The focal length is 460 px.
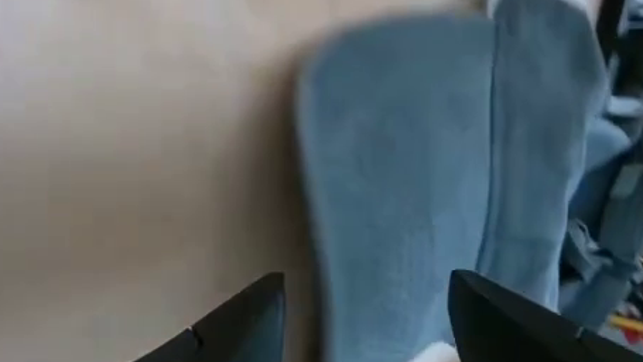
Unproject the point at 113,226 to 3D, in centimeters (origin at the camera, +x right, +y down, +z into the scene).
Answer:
(-4.9, 1.1, 10.5)

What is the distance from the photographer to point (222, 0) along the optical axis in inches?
4.60

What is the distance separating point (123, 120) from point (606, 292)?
1.355 feet

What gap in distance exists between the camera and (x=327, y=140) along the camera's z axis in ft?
0.412

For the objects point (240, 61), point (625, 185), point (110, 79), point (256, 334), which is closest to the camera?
point (256, 334)

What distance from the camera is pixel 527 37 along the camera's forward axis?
203 millimetres

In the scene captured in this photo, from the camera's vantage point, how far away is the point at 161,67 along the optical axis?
107 mm

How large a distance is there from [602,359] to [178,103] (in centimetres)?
10.0

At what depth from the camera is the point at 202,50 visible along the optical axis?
11.5cm

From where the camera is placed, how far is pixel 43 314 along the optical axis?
0.096 meters

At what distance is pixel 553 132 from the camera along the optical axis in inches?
7.94

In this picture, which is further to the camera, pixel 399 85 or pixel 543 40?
pixel 543 40

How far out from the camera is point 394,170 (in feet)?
0.473

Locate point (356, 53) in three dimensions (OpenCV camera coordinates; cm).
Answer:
(1.1, -3.9, 14.0)

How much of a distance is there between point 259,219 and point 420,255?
5.6 cm

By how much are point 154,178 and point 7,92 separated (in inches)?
1.42

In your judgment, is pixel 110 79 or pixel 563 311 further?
pixel 563 311

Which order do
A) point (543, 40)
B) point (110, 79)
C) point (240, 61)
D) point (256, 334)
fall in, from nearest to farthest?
point (256, 334) < point (110, 79) < point (240, 61) < point (543, 40)

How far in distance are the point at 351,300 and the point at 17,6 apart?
0.340 feet

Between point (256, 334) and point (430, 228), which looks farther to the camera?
point (430, 228)

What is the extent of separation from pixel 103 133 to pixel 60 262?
0.029 meters

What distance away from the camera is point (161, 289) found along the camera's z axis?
0.120 metres

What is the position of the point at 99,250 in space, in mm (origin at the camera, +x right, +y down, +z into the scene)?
(-51, 16, 103)
